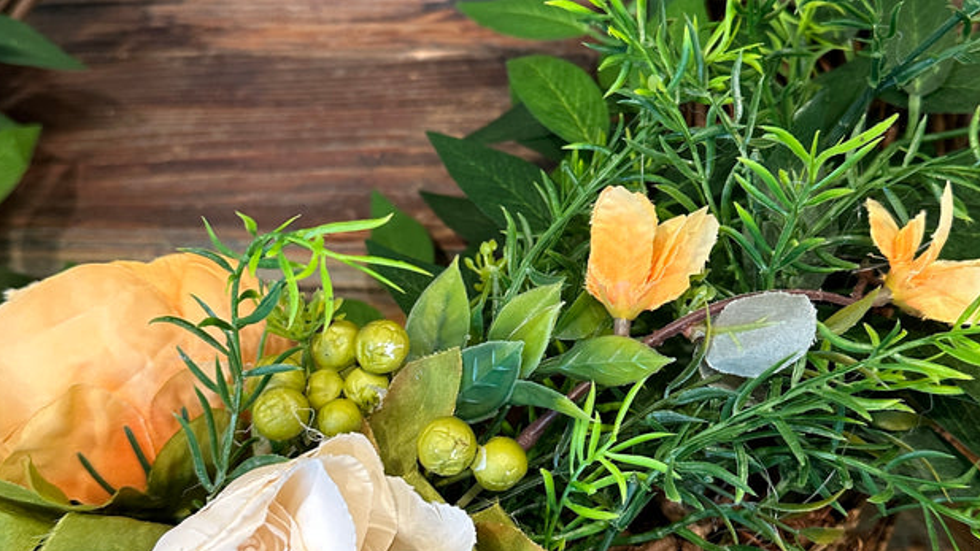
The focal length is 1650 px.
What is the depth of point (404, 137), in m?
0.589
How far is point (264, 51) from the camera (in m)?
0.617
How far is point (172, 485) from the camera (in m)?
0.383
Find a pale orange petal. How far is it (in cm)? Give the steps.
Pixel: (621, 250)
Edge pixels: (617, 318), (625, 188)
Span in the image = √((625 - 617)² + (318 - 188)²) = 130 px
True span ≈ 2.9 cm
Distance = focal length × true span / span in the image = 1650 × 2.9 / 130 = 36.8 cm
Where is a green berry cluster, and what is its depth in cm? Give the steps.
Pixel: (332, 381)
Edge pixels: (259, 434), (404, 331)
Span in the image = √((404 - 259)² + (434 - 331)²) = 178 px
True span ≈ 4.1 cm
Distance = focal length × true span / span in the image = 1650 × 4.1 / 178 = 38.0 cm
